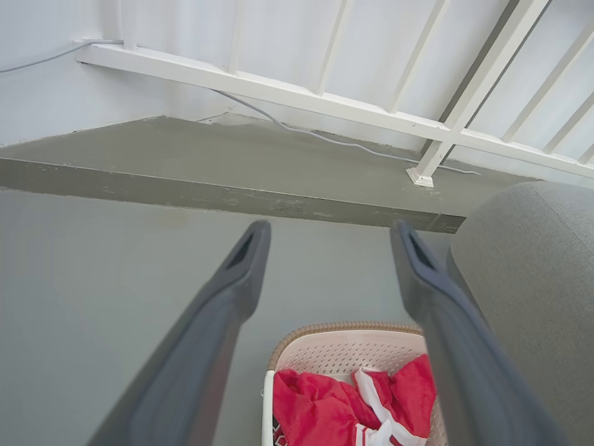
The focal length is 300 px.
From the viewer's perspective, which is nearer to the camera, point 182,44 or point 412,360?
point 412,360

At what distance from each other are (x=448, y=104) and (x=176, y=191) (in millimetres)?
908

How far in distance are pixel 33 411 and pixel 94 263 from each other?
23.1cm

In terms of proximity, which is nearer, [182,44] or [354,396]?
[354,396]

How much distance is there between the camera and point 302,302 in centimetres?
59.6

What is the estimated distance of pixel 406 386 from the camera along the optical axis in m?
0.447

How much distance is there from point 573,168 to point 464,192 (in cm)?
38.2

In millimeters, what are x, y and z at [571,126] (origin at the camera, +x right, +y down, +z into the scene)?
(814, -286, 809)

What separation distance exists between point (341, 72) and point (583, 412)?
0.911 metres

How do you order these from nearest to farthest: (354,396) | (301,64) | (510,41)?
1. (354,396)
2. (510,41)
3. (301,64)

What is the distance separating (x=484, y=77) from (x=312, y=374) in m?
0.758

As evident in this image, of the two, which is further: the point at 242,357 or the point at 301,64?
the point at 301,64

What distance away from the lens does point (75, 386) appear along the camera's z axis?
0.421 meters

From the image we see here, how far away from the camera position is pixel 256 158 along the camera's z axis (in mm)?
764

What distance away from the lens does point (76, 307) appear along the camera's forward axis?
1.612 feet

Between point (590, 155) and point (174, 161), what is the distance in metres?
1.284

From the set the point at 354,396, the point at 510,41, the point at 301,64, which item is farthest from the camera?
the point at 301,64

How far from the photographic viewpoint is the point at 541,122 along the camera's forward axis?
0.893 meters

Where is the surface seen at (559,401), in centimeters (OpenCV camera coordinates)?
(38.0, 26.0, 40.2)

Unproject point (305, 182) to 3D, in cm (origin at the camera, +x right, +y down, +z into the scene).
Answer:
(2.2, -10.1, 74.9)

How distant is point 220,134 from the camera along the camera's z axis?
801 millimetres

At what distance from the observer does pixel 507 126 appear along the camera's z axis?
986mm

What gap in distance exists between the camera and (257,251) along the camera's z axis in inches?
3.84
